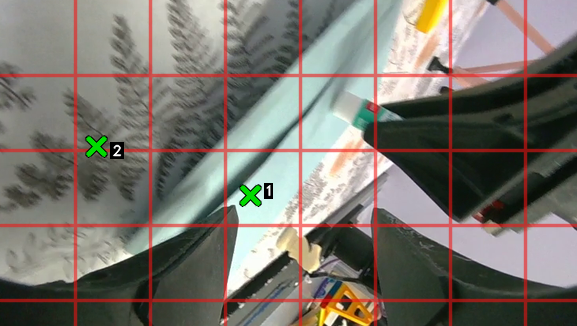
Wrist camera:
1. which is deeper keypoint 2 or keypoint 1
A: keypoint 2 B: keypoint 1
B
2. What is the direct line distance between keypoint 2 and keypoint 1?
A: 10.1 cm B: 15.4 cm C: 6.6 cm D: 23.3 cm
A
